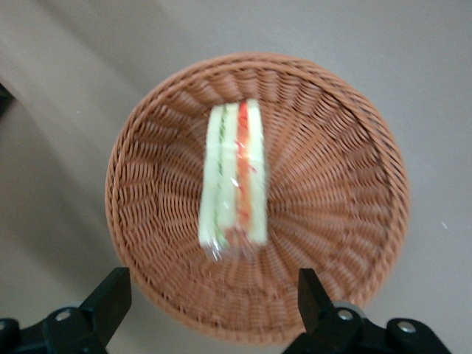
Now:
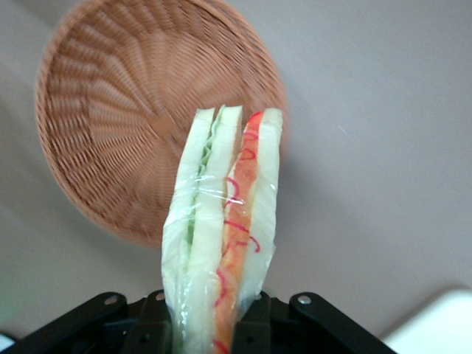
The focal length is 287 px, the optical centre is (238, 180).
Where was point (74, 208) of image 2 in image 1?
hidden
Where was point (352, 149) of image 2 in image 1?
[453, 246]
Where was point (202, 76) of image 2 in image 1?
[301, 155]
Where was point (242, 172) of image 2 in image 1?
moved
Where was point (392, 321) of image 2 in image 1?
out of view
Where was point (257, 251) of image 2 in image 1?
moved
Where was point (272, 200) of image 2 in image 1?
moved
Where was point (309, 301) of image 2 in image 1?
on the gripper
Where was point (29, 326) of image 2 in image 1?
out of view
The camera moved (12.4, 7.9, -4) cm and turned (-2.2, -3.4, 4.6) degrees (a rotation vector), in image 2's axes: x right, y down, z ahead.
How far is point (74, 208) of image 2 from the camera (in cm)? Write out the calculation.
Match in image 1: hidden, so can't triangulate
Estimated depth ≈ 42.2 cm
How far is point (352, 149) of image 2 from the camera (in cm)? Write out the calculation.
Match in image 1: (453, 246)
Lens distortion: small
Corrected for the turn = (453, 246) rotated by (2.2, 3.4, -4.6) degrees = (484, 219)
Disparity in x = 484 - 352 = 132 px
Pixels from centre = 484 - 238 = 246 px
Depth = (focal length × move right - pixels from centre × move ahead) / disparity = (287 × 12.4 - 246 × (-4)) / 132 = (3558.8 - (-984)) / 132 = 4542.8 / 132 = 34.4 cm
